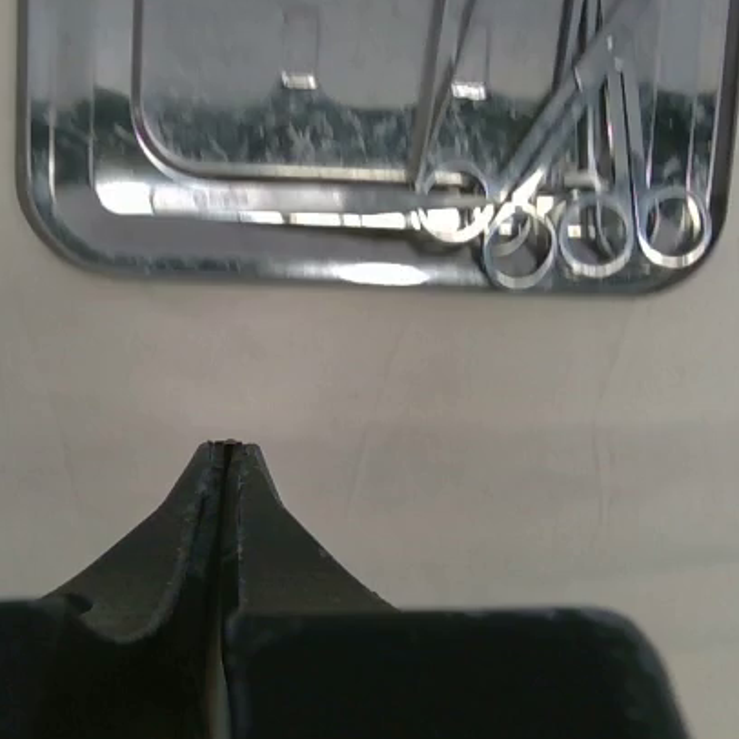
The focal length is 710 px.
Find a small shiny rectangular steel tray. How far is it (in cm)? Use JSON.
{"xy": [359, 88], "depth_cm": 24.5}
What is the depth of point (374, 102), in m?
0.246
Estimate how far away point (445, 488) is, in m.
0.263
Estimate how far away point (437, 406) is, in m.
0.260
